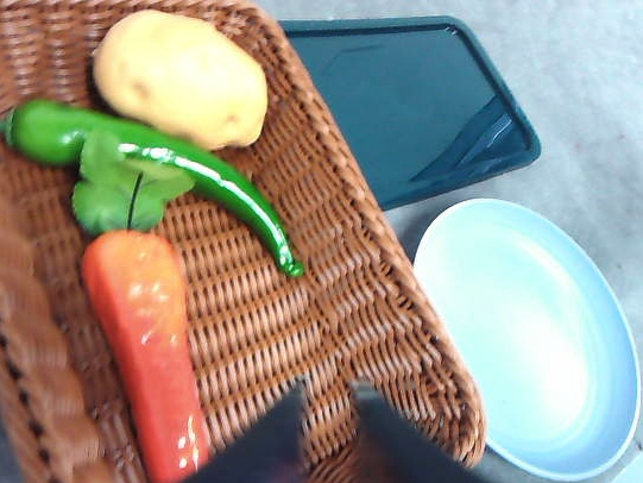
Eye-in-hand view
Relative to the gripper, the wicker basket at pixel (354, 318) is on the right.
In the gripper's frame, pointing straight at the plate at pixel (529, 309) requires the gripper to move down.
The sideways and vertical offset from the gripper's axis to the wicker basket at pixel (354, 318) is 1.3 cm to the right and 5.2 cm down.
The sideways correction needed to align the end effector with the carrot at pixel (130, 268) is 8.9 cm to the left.
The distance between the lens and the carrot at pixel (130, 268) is 24.0 cm.
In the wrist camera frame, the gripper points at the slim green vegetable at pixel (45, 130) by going up.
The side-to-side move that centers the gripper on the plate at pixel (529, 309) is 15.0 cm to the right.
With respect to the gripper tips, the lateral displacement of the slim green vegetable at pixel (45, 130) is 13.5 cm to the left.
